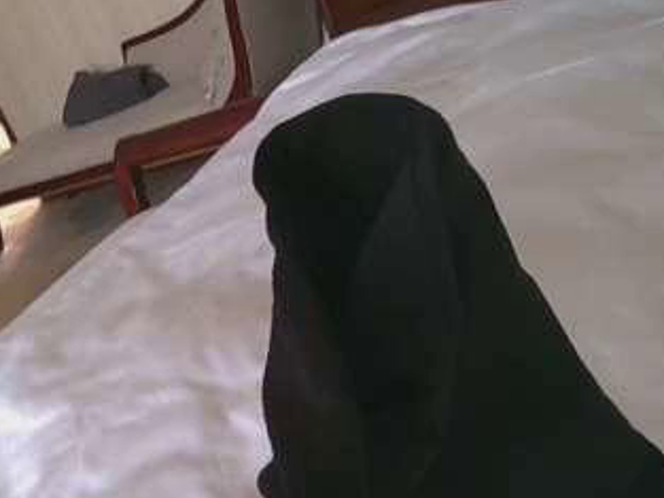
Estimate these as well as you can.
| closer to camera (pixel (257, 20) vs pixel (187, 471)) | pixel (187, 471) |
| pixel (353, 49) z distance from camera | 1.48m |
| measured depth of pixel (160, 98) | 3.66m |
